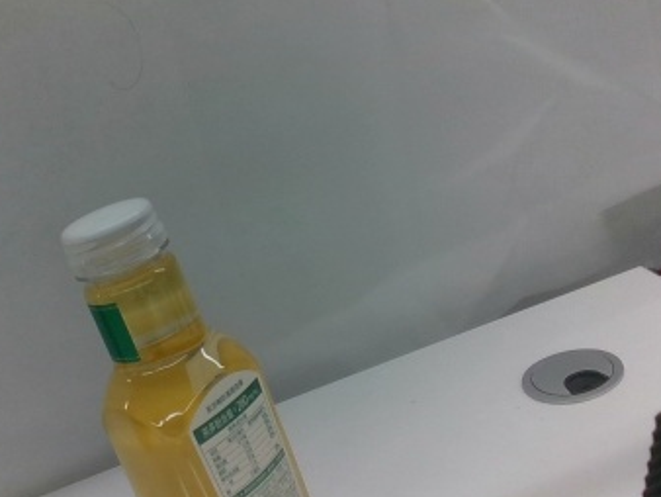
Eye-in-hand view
In a swap of the round grommet and the yellow bottle @ [204, 452], is the yellow bottle @ [204, 452]'s trip across the image toward the left or right?
A) right B) left
-> A) right
Picture this frame reflected across its horizontal center line. On which side of the round grommet, right or left, does the yellow bottle @ [204, 452] land?
A) left B) right
-> A) left
